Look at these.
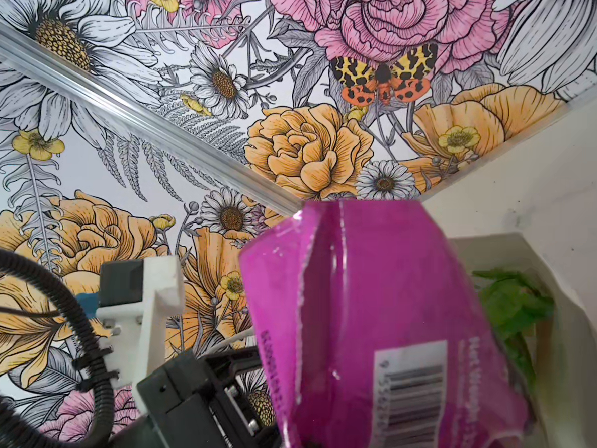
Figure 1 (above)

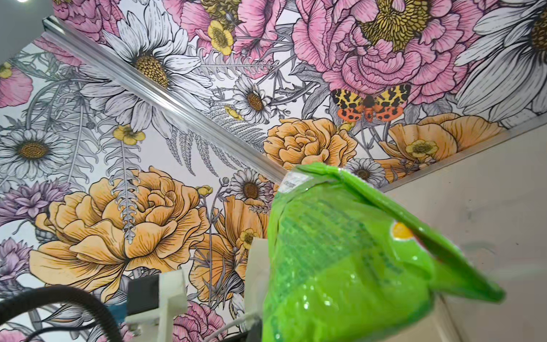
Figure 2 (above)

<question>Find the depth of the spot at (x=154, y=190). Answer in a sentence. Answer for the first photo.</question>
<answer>From where the picture was taken, the spot at (x=154, y=190) is about 69.4 cm away.</answer>
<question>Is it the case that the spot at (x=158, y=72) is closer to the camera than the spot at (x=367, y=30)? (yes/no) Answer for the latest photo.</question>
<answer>No</answer>
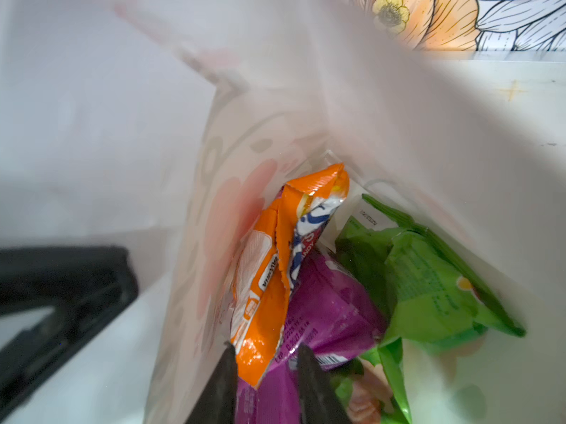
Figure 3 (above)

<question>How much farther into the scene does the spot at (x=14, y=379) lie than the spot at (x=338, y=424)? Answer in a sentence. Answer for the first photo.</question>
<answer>From the viewpoint, the spot at (x=14, y=379) is farther than the spot at (x=338, y=424) by approximately 39.5 cm.</answer>
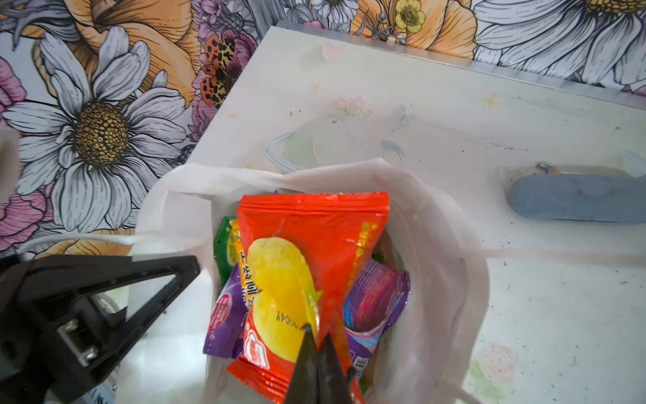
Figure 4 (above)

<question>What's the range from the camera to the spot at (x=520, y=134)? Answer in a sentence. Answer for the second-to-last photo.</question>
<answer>The depth of the spot at (x=520, y=134) is 33.5 cm.</answer>
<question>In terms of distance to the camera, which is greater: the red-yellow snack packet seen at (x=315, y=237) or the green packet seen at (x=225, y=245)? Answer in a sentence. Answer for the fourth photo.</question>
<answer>When the red-yellow snack packet seen at (x=315, y=237) and the green packet seen at (x=225, y=245) are compared by camera distance, the farther is the green packet.</answer>
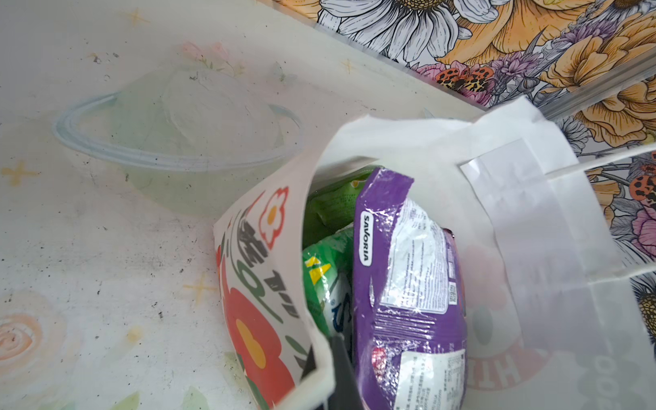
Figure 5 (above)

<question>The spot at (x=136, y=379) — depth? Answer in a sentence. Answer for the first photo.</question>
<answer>Relative to the camera, the spot at (x=136, y=379) sits at a depth of 17.1 cm.</answer>
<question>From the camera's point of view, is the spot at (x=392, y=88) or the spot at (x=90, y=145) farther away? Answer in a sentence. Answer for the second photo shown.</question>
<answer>Checking the spot at (x=90, y=145) against the spot at (x=392, y=88), the farther from the camera turns out to be the spot at (x=90, y=145).</answer>
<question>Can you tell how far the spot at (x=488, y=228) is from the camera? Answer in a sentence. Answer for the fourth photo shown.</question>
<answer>Measured from the camera, the spot at (x=488, y=228) is 34.9 cm away.</answer>
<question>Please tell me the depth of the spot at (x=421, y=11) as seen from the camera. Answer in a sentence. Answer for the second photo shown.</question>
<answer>Seen from the camera, the spot at (x=421, y=11) lies at a depth of 41.1 cm.</answer>
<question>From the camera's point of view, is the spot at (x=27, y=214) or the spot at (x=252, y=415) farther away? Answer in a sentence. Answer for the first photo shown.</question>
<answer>Of the spot at (x=252, y=415) and the spot at (x=27, y=214), the one sitting further away is the spot at (x=27, y=214).</answer>
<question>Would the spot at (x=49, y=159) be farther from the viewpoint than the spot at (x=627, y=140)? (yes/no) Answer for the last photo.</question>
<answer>No</answer>
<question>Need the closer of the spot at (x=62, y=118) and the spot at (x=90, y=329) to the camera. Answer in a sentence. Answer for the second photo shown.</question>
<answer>Of the two, the spot at (x=62, y=118) and the spot at (x=90, y=329), the one nearest the camera is the spot at (x=90, y=329).</answer>
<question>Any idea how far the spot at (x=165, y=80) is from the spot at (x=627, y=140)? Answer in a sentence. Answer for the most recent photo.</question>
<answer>In the real scene, the spot at (x=165, y=80) and the spot at (x=627, y=140) are separated by 97.0 cm, point to point.</answer>
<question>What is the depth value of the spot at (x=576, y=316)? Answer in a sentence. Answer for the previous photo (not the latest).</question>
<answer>The depth of the spot at (x=576, y=316) is 30.0 cm.</answer>
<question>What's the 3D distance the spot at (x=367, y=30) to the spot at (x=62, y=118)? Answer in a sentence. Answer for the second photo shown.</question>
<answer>The segment joining the spot at (x=367, y=30) and the spot at (x=62, y=118) has a length of 68.7 cm.</answer>
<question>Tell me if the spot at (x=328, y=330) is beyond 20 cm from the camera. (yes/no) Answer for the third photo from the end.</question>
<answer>No</answer>
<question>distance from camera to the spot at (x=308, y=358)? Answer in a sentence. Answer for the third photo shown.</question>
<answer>Seen from the camera, the spot at (x=308, y=358) lies at a depth of 7.8 cm.</answer>
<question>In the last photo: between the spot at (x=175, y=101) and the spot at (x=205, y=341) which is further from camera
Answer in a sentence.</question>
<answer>Comparing how far the spot at (x=175, y=101) and the spot at (x=205, y=341) are from the camera, the farther is the spot at (x=175, y=101).</answer>
